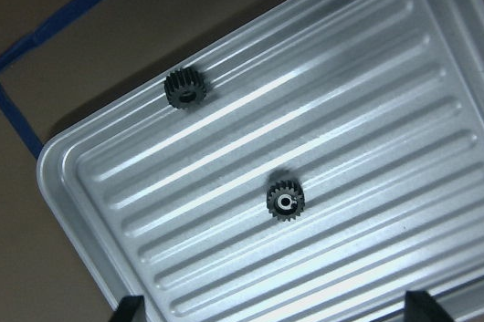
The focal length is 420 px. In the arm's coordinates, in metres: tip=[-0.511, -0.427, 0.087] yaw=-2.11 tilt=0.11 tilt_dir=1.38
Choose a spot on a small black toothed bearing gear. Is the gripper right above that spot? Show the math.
Small black toothed bearing gear: pixel (285, 198)
Going straight down, the gripper lands at: (277, 225)
Offset right in the picture ≈ 0.004 m
Offset up in the picture ≈ 0.018 m
Picture right, in the arm's axes = (cos(yaw), sin(yaw)) = (cos(-2.11), sin(-2.11)) = (-0.513, -0.858)
Picture up, in the arm's axes = (-sin(yaw), cos(yaw)) = (0.858, -0.513)
Move = offset right * picture right + offset up * picture up = 0.004 * (-0.513, -0.858) + 0.018 * (0.858, -0.513) = (0.013, -0.013) m
New position = tip + move = (-0.511, -0.427) + (0.013, -0.013) = (-0.498, -0.440) m
Distance to move = sqrt(0.013^2 + (-0.013)^2) = 0.018 m
Lined up (within 0.02 m)? 0.018 < 0.02, so yes
